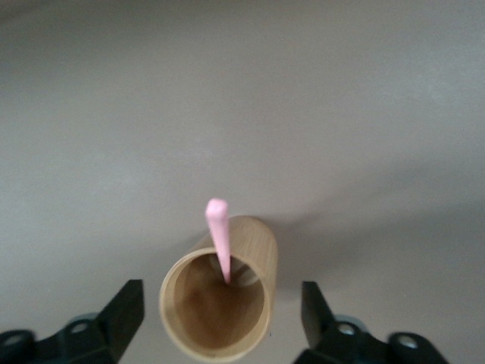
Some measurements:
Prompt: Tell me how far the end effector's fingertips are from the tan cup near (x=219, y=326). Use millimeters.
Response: roughly 98 millimetres

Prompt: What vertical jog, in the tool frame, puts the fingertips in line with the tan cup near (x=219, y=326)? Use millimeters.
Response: You'd move 67 millimetres down.

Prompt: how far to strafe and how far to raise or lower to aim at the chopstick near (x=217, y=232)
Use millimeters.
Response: You'd go 1 millimetre left and 41 millimetres up.

